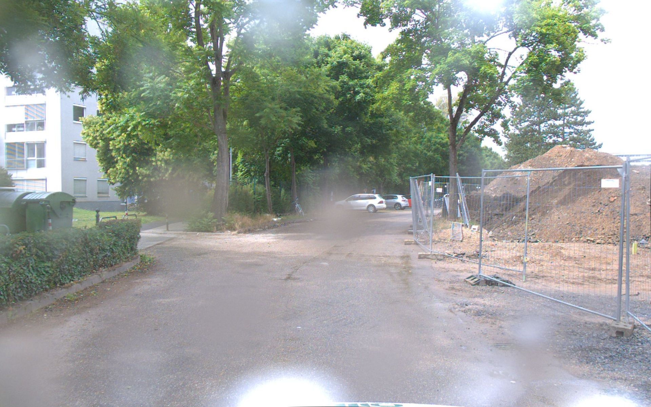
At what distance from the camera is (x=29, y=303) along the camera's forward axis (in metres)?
6.87

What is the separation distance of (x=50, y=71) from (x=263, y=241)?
9.52 m

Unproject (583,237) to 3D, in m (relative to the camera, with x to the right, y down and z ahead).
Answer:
(7.66, 1.09, 16.58)

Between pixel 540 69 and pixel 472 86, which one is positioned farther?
pixel 472 86

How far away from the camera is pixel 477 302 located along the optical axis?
8421 millimetres

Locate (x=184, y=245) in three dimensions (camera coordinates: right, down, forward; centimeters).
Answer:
(-440, 128, 1642)

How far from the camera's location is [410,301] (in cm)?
815

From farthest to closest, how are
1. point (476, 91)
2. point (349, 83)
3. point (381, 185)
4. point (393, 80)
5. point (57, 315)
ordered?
point (381, 185) > point (349, 83) > point (476, 91) > point (393, 80) > point (57, 315)

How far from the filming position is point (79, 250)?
858 centimetres

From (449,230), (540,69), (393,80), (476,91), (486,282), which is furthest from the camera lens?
(476,91)

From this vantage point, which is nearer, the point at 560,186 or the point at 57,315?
the point at 57,315

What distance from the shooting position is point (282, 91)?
79.4 feet

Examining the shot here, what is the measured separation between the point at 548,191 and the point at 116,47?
55.8 ft

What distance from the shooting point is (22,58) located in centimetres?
671

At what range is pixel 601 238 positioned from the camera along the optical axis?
52.6ft

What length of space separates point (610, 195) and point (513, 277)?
9094 millimetres

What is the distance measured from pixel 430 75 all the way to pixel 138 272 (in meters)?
14.3

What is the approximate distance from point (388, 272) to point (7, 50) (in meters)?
7.40

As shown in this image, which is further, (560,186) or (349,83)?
(349,83)

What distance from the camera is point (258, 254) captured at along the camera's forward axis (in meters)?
14.2

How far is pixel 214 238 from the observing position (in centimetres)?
1836

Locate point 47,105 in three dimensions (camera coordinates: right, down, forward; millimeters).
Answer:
(-24372, -7783, 47095)

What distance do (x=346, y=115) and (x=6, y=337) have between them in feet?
91.1
